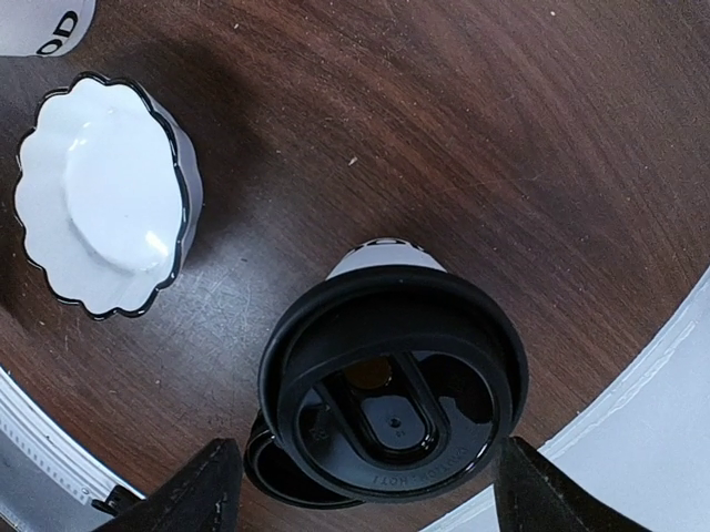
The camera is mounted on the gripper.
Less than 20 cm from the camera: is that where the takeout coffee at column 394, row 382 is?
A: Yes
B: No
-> A: Yes
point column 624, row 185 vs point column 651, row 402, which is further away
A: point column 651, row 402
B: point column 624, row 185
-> A: point column 651, row 402
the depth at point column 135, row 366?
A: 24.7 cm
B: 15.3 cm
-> A: 24.7 cm
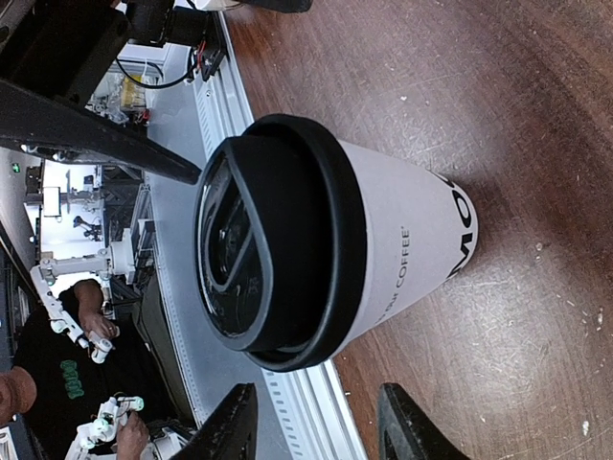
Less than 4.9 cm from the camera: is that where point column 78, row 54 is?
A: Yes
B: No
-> B: No
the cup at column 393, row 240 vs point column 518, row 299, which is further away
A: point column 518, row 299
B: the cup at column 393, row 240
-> A: point column 518, row 299
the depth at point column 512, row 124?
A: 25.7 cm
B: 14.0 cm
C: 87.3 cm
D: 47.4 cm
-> B: 14.0 cm
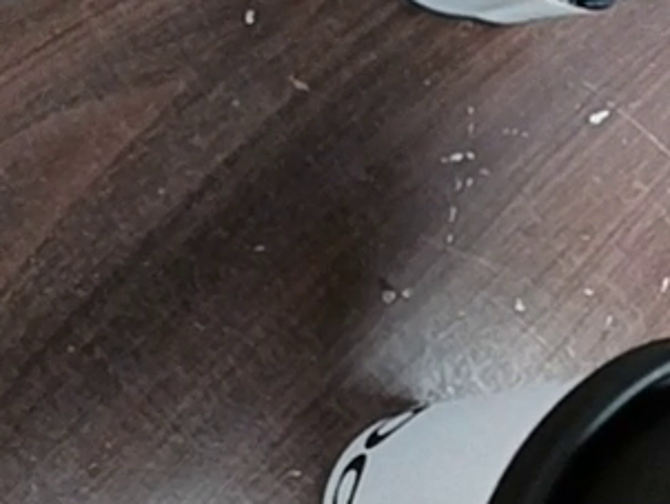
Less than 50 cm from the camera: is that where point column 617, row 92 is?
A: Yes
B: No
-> A: Yes
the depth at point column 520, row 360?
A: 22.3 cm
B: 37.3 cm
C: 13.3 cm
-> A: 22.3 cm
